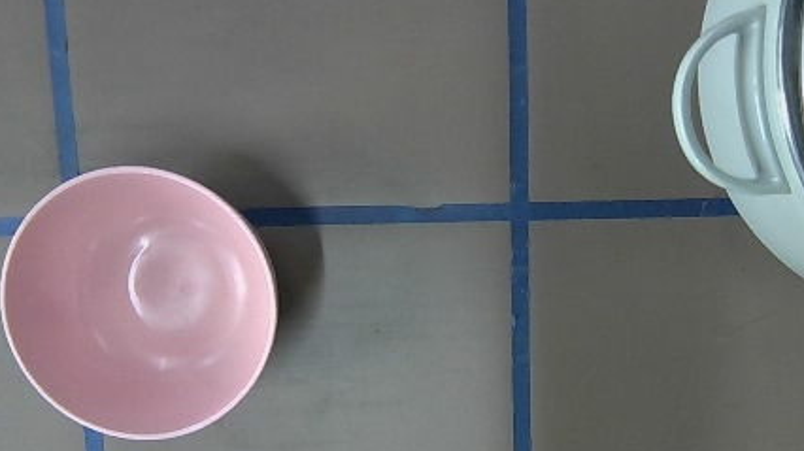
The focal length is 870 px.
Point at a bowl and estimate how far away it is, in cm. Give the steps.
Location: (138, 282)
Opposite edges: (0, 302), (276, 302)
Span in pixels = 276 - 0 = 276 px
Physical span ≈ 13.4 cm
Depth = focal length * physical span / span in pixels = 870 * 13.4 / 276 = 42.2 cm
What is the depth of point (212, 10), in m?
0.455
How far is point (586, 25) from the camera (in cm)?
45.3
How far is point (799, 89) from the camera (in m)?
0.333
